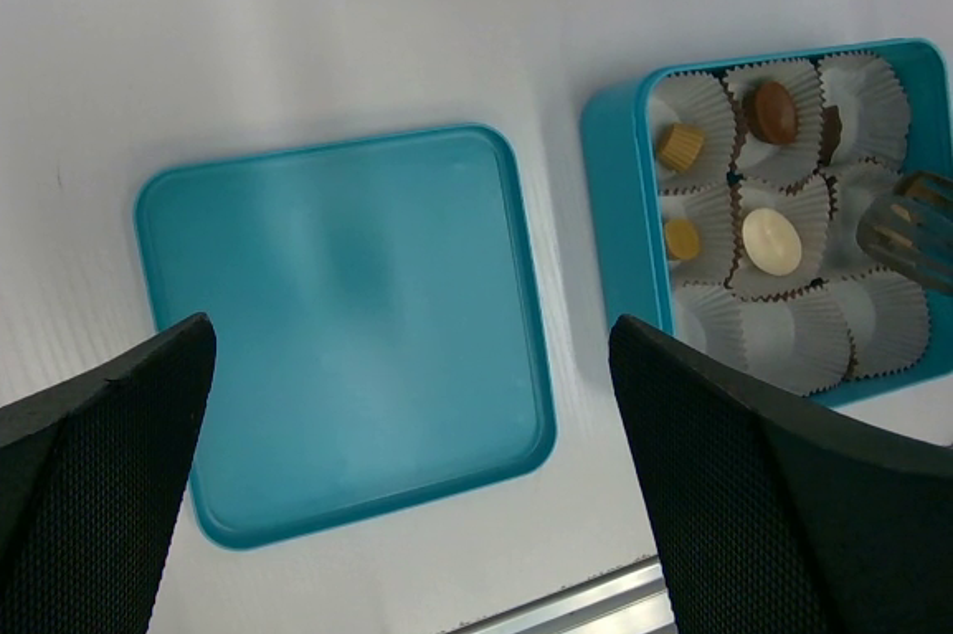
If the aim is to nudge the blue lid at (360,273) so it ends up nearer the chocolate at (772,113), should the gripper contact the blue lid at (360,273) on its right or left side from the camera's perspective? -> left
When the chocolate at (772,113) is pulled away from the blue lid at (360,273), which side of the chocolate at (772,113) goes last, right or left? -> left
